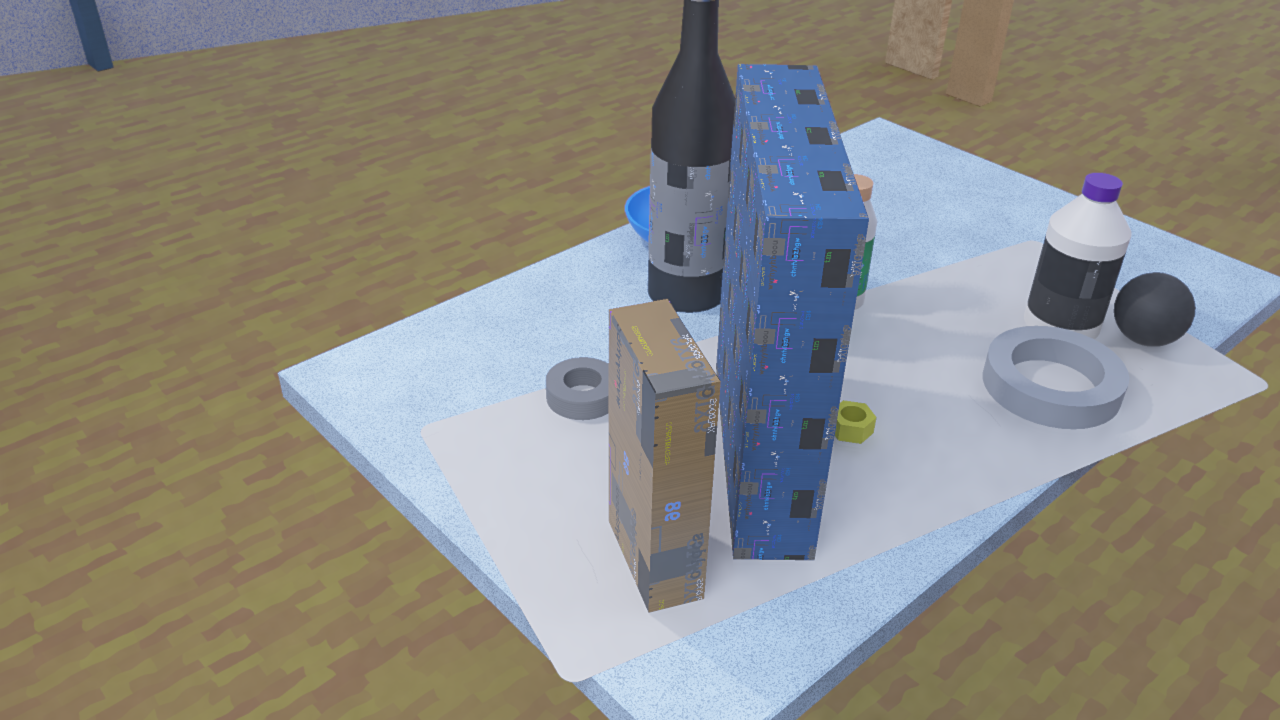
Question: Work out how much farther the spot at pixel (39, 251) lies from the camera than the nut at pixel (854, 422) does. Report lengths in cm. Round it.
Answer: ~182 centimeters

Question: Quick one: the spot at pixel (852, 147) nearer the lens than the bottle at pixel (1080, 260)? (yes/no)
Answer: No

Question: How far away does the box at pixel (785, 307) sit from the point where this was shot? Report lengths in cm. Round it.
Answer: ~64 centimeters

